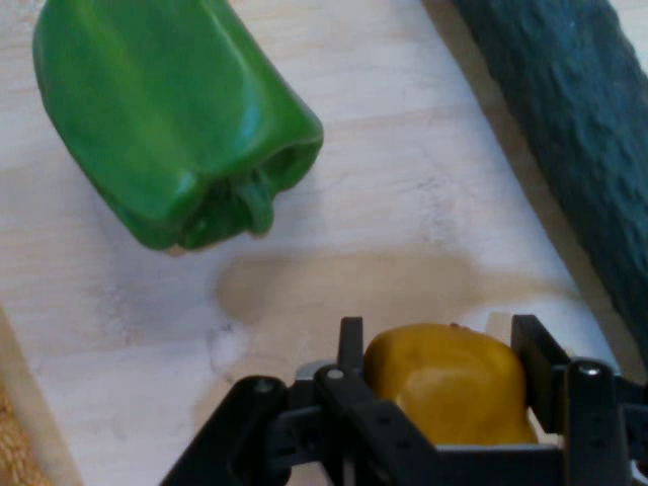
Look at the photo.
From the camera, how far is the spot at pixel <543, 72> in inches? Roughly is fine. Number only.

7

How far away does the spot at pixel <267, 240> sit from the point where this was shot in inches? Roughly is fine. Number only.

9

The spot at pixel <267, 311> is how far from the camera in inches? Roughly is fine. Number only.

9

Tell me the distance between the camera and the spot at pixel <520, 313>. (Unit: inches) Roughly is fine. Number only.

9

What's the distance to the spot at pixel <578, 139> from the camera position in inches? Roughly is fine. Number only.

7

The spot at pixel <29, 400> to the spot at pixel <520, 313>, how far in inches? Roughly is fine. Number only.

7

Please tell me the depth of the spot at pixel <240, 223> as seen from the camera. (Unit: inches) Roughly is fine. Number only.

8

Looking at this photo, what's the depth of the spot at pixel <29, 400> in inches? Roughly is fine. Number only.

9

